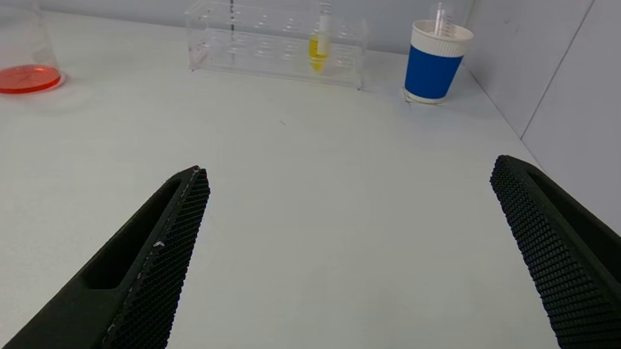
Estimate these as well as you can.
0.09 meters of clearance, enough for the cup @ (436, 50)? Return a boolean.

True

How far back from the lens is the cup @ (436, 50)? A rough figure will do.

About 46 centimeters.

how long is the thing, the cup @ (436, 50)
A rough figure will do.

About 9 centimeters.

